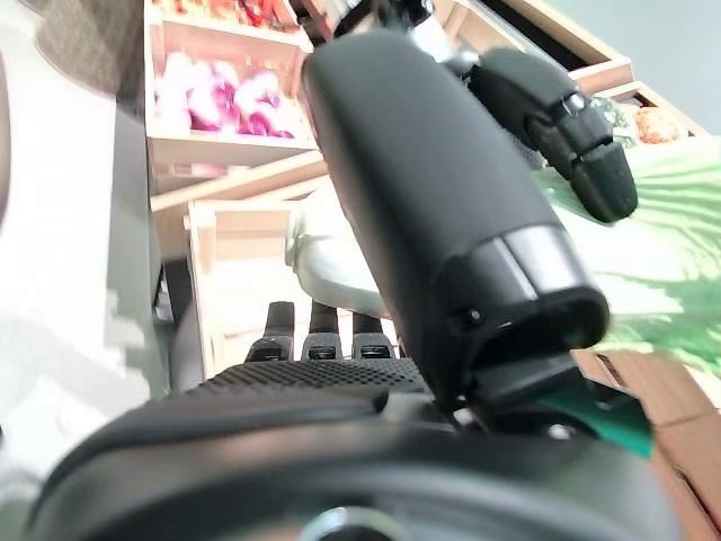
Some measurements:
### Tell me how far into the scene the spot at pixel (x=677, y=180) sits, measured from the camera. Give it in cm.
17.2 cm

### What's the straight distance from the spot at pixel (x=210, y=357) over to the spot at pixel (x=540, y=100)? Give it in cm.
38.0 cm

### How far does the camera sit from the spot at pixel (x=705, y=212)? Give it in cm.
16.5 cm

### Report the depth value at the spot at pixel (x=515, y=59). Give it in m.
0.199 m

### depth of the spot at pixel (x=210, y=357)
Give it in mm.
382 mm

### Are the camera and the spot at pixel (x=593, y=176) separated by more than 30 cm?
no

